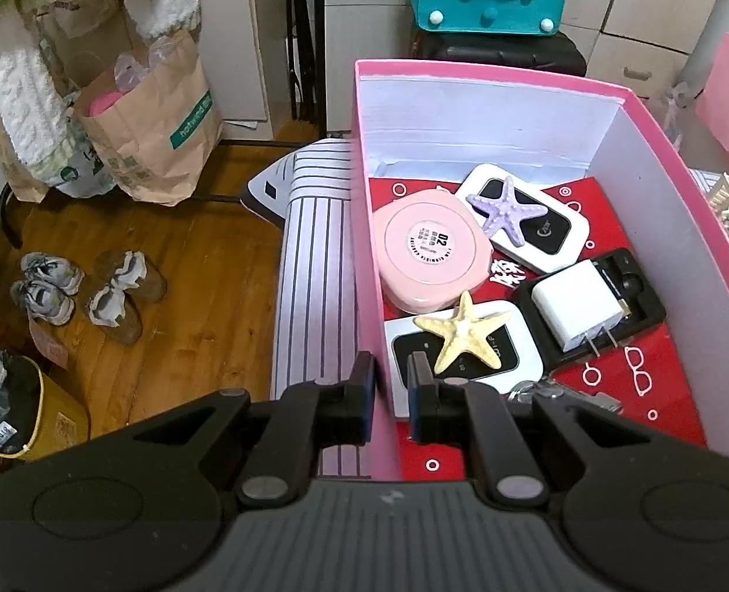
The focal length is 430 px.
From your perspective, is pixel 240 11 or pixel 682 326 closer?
pixel 682 326

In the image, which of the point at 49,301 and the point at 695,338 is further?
the point at 49,301

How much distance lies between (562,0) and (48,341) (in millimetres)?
1398

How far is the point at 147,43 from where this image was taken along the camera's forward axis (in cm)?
80.1

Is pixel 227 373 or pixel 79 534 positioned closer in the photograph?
pixel 79 534

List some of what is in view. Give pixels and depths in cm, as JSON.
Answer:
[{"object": "white charger plug", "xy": [576, 305], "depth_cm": 23.0}, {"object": "brown paper bag", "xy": [151, 128], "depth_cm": 80.7}, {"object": "pink round case", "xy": [430, 256], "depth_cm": 25.8}, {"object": "yellow starfish", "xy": [462, 331], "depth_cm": 23.4}, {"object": "pink box", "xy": [697, 227], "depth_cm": 20.6}, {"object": "purple starfish", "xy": [506, 206], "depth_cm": 27.9}]

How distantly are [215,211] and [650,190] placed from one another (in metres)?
1.14

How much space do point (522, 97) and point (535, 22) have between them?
2.034 feet

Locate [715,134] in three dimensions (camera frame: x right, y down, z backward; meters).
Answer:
(0.858, -0.379, -0.752)

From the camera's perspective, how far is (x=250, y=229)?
115.5 cm

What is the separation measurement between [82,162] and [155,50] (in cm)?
33.5

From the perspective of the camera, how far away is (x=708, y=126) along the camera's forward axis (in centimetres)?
76.9

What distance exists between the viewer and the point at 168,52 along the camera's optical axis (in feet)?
2.56

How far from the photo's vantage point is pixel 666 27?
2.573 feet

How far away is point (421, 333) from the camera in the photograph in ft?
0.81

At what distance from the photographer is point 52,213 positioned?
3.880 feet

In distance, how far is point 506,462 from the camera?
0.217 ft

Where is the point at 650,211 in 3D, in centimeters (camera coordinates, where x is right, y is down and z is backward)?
(19.8, -5.6, -25.2)
